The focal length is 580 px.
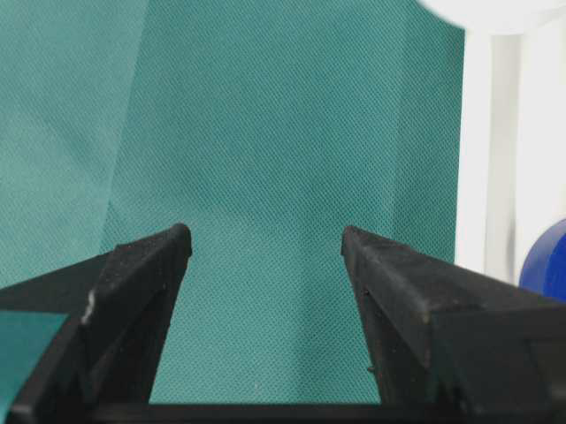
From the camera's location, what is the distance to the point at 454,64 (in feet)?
0.830

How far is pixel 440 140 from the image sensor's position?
0.247 m

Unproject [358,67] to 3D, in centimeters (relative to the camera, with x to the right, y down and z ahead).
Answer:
(3.4, -6.6, 24.9)

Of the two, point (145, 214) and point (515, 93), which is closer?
point (145, 214)

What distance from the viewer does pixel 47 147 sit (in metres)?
0.230

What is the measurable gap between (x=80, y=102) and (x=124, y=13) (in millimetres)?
43

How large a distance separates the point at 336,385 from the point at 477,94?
12.2 centimetres

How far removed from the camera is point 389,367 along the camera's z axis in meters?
0.121

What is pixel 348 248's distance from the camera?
0.153 metres

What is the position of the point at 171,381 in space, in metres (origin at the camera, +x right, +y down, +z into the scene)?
(-0.042, 0.062, 0.221)

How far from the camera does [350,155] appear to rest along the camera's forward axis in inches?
9.55

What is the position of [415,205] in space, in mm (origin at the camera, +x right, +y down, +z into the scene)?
(57, -6, 241)

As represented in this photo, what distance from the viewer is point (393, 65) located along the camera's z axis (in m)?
0.251

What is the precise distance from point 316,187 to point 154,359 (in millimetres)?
127

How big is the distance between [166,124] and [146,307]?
12.4cm

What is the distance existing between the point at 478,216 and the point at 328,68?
0.094 meters

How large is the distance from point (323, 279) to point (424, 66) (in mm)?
104

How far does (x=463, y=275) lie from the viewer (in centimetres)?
10.8

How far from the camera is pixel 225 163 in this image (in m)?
0.237

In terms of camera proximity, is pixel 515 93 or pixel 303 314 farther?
pixel 515 93
